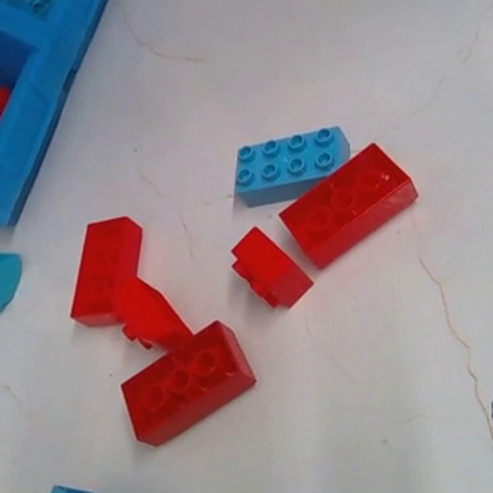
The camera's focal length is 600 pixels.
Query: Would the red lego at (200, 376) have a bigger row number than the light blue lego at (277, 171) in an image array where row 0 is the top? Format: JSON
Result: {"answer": "yes"}
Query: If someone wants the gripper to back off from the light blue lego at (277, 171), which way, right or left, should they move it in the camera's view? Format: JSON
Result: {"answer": "left"}
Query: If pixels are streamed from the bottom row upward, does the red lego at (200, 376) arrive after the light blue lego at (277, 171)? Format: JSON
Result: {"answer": "no"}
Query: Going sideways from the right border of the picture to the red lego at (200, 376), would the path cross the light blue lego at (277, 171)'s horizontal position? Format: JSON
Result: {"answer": "yes"}
